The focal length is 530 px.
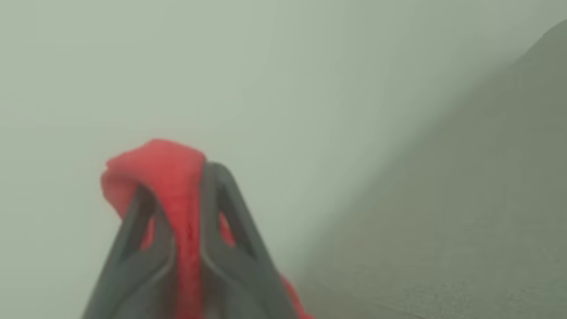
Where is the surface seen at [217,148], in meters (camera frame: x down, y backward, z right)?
(-0.018, -0.776, -0.095)

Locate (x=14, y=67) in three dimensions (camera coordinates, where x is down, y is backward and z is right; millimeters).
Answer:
(-102, -545, -295)

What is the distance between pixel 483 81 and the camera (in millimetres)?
1306

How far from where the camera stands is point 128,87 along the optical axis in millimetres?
656

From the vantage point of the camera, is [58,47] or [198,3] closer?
[58,47]

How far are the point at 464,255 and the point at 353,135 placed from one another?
402mm

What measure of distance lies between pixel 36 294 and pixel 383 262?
1.400ft

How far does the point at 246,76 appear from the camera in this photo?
80.5 centimetres

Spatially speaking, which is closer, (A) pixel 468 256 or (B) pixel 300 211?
(A) pixel 468 256

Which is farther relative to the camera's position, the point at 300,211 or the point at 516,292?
the point at 300,211

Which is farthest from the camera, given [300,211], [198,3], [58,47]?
[300,211]

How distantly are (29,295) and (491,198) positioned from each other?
1.942ft

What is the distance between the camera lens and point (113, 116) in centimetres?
64.5

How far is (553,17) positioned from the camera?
1.567 metres

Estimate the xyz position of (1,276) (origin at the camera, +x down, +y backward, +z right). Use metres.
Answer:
(0.133, -0.557, -0.314)

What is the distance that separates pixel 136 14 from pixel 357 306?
0.459 meters

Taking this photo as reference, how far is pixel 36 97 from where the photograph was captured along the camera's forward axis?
0.567m

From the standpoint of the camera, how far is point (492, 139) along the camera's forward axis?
0.898 meters

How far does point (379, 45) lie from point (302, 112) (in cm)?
24.3

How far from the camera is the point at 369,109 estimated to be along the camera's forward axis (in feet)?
3.407

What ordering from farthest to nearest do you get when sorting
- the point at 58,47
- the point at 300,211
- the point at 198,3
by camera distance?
the point at 300,211 → the point at 198,3 → the point at 58,47

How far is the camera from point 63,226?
0.608 m

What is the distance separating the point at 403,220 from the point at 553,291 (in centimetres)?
22.5
